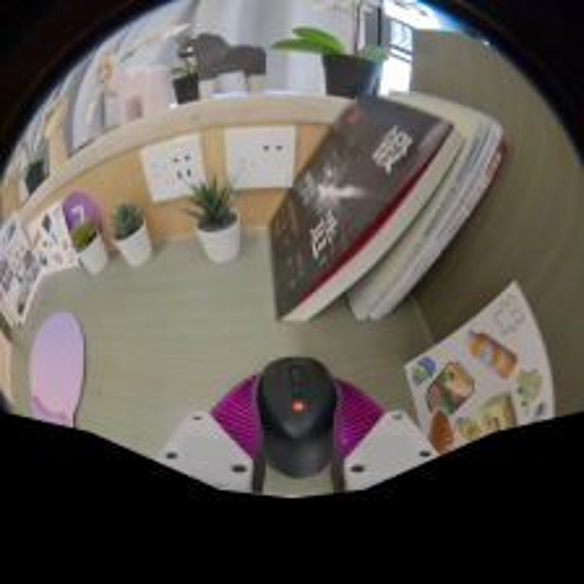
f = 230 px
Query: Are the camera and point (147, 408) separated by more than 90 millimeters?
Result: yes
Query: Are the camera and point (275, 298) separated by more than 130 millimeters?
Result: yes
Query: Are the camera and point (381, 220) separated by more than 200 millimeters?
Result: no
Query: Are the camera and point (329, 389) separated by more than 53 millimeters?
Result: yes
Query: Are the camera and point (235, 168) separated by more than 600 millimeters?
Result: no
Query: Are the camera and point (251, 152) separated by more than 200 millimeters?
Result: yes
